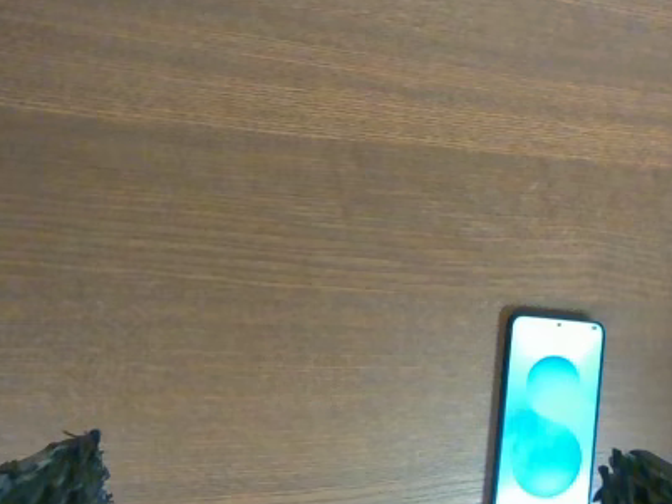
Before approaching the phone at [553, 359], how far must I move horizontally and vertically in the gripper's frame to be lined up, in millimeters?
right 137, then down 152
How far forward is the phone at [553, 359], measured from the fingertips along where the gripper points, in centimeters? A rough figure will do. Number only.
26
